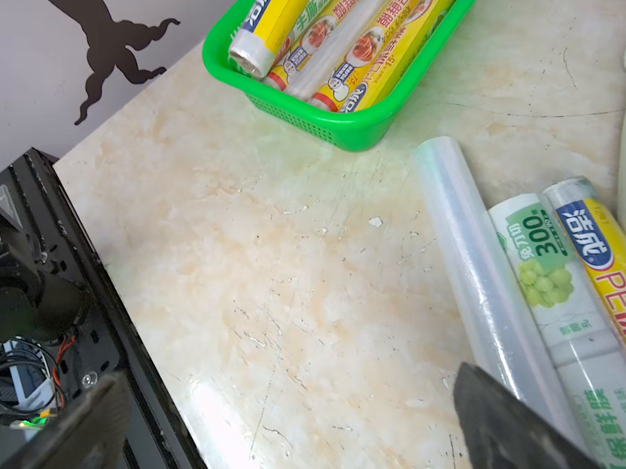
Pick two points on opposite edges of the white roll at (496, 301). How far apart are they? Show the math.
True size: about 4.8 cm
Edge pixels: (461, 317), (520, 291)
Apparent size = sqrt((520 - 461)^2 + (317 - 291)^2) = 64 px
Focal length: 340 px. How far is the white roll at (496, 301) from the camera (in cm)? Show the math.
Distance = focal length * true size / apparent size = 340 * 4.8 / 64 = 25.5 cm
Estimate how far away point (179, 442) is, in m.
0.307
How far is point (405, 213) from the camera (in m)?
0.354
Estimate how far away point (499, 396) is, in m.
0.080
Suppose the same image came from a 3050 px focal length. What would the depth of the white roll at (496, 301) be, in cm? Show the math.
Distance = focal length * true size / apparent size = 3050 * 4.8 / 64 = 228.8 cm
